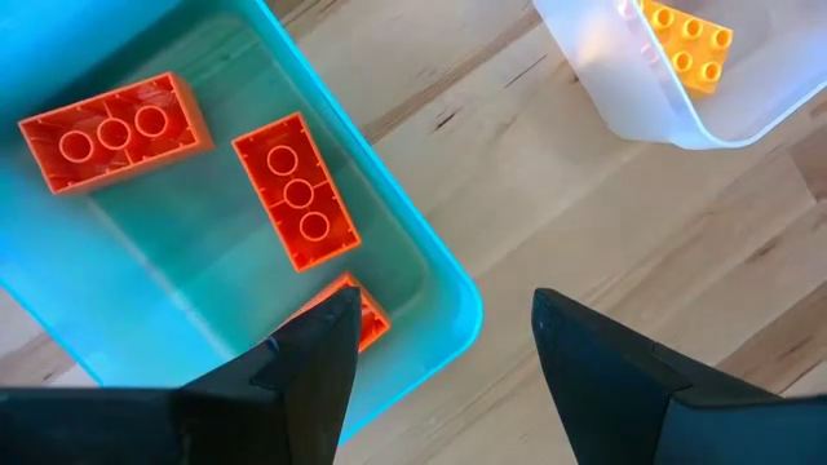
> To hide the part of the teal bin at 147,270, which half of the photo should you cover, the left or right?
left
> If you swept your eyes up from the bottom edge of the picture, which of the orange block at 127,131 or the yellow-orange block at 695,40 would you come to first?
the orange block
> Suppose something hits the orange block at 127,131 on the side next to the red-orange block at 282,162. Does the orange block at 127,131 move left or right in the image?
left
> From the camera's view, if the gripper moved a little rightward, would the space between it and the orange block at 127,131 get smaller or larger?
larger
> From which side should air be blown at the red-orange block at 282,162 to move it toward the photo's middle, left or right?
left
